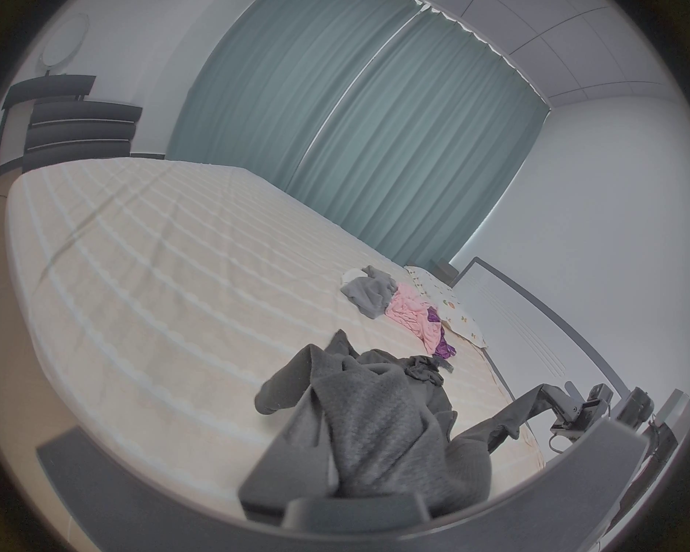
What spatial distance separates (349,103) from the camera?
124.1 centimetres

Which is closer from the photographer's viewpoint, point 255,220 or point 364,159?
point 255,220

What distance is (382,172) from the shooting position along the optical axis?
1481 mm

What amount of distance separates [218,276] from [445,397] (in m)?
0.54

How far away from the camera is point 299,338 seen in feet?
1.13

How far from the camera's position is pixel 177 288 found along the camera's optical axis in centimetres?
25.4

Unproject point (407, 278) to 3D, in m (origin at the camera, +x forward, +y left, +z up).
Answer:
(1.250, -0.417, -0.019)

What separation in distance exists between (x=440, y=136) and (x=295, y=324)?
1.84m

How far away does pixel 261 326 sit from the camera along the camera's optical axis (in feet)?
1.02

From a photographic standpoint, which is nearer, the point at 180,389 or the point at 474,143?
the point at 180,389

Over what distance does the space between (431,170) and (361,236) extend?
85.9 centimetres

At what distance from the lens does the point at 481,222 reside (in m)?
1.58

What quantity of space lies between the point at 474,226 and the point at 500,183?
0.52 metres

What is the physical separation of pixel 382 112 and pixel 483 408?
1.97 metres

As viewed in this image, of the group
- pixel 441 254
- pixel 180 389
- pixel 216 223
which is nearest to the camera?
pixel 180 389

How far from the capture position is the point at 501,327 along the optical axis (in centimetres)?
91.2

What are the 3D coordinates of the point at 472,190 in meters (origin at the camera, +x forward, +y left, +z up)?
(1.478, -1.186, 0.788)

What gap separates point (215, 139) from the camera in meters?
1.38

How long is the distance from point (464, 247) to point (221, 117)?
2679 mm

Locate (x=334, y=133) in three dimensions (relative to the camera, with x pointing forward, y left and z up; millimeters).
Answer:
(1359, 85, 1190)

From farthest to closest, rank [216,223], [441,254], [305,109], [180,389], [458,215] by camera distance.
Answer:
[441,254] → [458,215] → [305,109] → [216,223] → [180,389]

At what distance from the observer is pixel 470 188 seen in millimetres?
1471

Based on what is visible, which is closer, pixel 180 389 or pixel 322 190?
pixel 180 389
